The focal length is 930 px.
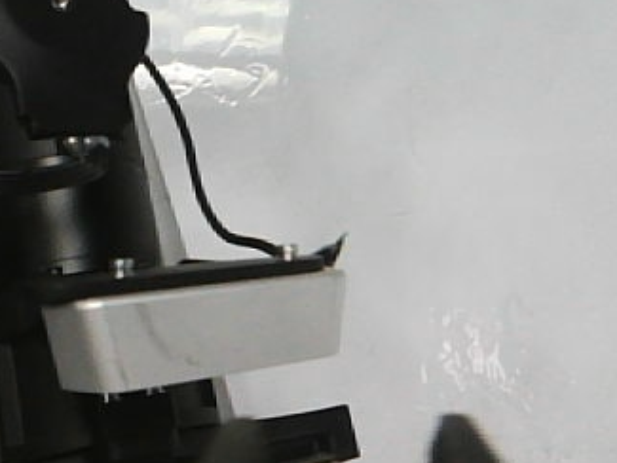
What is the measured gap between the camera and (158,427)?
0.263 metres

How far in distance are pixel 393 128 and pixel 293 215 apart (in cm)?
7.4

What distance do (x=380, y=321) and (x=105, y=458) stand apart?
0.212 meters

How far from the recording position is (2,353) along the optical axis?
0.258 meters

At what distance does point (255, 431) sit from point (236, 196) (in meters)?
0.437

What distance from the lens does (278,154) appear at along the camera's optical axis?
55.6 centimetres

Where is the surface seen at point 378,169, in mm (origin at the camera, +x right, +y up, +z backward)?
(38, 33, -497)

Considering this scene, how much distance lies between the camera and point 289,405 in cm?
45.2

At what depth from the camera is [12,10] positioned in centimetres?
28.3

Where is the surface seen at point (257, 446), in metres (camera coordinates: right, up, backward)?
(-0.006, -0.027, -0.118)

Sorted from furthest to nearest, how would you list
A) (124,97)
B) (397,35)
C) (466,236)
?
(397,35) → (466,236) → (124,97)

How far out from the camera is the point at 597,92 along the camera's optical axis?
0.439 metres

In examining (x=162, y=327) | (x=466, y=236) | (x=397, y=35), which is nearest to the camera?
(x=162, y=327)

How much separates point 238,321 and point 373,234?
0.251 metres

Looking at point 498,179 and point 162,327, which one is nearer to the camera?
point 162,327

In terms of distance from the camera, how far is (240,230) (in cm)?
54.1

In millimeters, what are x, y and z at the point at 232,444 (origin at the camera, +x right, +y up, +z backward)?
(-10, -27, -119)

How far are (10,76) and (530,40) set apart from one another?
0.292 metres

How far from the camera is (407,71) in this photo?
20.70 inches

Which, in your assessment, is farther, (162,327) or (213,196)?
(213,196)

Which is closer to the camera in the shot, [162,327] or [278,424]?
[162,327]

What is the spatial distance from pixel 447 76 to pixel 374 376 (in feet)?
0.576

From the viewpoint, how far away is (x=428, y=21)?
53.7 cm
